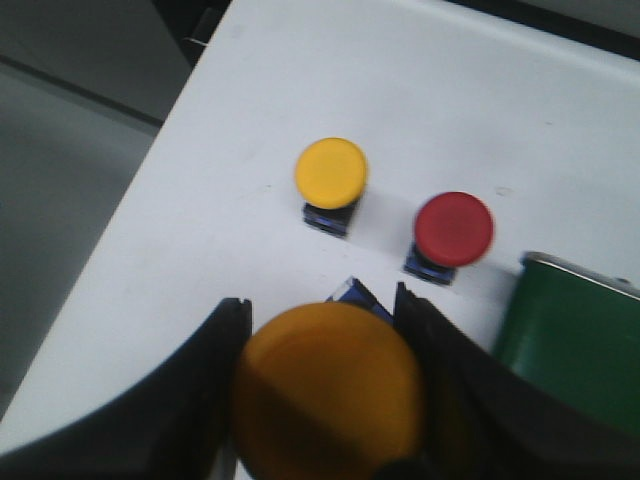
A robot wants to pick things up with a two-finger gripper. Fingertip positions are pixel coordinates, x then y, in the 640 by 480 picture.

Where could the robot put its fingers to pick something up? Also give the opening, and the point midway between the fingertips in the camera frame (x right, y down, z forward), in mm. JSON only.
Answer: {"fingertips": [[400, 206], [491, 275]], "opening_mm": 60, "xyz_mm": [67, 12, 265]}

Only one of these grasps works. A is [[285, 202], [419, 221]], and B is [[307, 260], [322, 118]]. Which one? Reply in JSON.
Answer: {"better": "B", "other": "blocked"}

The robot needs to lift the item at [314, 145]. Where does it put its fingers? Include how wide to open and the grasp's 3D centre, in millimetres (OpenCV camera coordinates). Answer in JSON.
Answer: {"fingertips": [[282, 199], [386, 177]], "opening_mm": 60, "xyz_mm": [7, -17, 277]}

